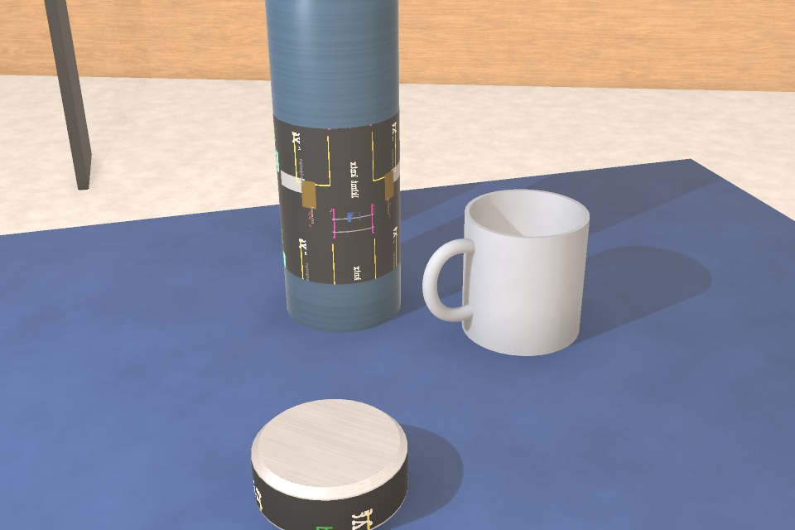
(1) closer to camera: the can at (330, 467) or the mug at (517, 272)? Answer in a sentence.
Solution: From the camera's viewpoint, the closer of the can at (330, 467) and the mug at (517, 272) is the can.
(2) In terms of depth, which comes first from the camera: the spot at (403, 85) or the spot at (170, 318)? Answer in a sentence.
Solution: Weighing the spot at (403, 85) against the spot at (170, 318) for camera distance, the nearer is the spot at (170, 318).
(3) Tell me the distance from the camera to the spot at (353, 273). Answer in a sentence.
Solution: Looking through the camera, the spot at (353, 273) is about 0.638 m away.
